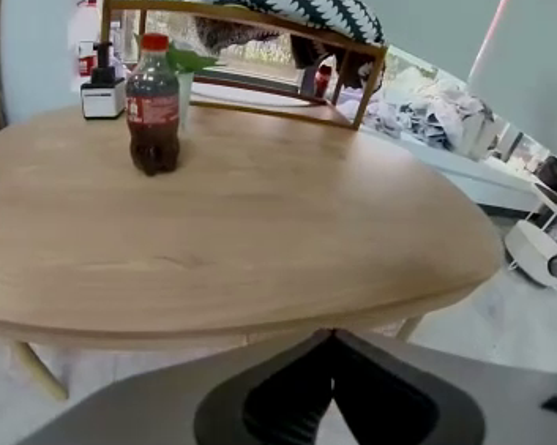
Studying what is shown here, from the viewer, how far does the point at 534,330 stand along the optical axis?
0.638 m

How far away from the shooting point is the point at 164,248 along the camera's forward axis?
0.704 ft

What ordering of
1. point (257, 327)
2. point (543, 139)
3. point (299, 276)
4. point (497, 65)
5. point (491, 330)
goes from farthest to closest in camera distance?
point (543, 139)
point (497, 65)
point (491, 330)
point (299, 276)
point (257, 327)

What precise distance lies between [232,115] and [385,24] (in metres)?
0.860

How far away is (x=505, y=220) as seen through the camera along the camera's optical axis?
1.430 m

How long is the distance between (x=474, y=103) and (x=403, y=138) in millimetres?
473

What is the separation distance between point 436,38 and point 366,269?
1242 millimetres

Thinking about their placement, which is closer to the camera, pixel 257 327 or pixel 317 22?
pixel 257 327

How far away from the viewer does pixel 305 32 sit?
1.436ft

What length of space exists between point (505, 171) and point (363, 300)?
5.919 ft

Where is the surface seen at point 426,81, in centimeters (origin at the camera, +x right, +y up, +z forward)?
(86.9, 87.9, 113.1)

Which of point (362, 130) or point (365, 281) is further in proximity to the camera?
point (362, 130)

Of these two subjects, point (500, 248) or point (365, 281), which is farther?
point (500, 248)

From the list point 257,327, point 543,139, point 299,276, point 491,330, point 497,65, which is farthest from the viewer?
point 543,139

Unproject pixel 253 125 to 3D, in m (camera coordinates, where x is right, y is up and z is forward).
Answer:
(-0.057, 0.202, 0.484)

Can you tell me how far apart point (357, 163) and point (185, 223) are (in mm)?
335

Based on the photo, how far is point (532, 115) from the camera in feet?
3.308

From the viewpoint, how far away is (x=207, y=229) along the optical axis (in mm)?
241

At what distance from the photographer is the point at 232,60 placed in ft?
3.490

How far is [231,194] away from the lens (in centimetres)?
28.9

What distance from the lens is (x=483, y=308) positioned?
28.96 inches

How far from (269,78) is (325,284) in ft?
3.552

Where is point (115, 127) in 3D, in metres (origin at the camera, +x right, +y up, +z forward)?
(-0.296, 0.164, 0.385)
